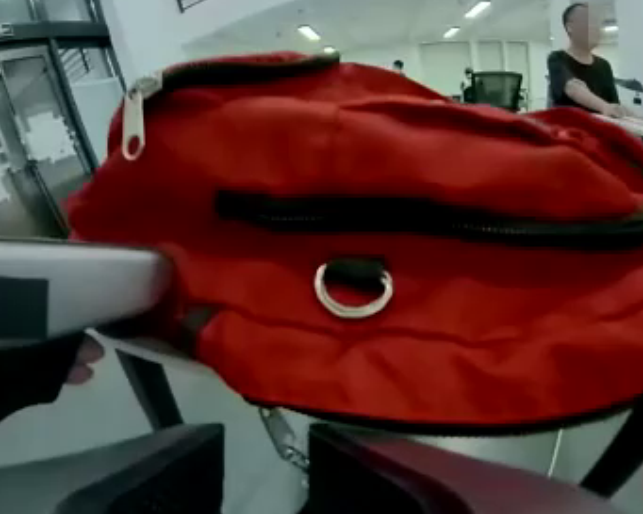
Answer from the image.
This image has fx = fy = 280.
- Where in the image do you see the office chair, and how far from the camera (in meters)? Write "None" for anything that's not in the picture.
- (494, 91), 2.36 meters
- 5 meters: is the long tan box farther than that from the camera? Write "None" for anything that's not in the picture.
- None
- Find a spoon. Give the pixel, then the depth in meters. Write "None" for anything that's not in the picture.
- None
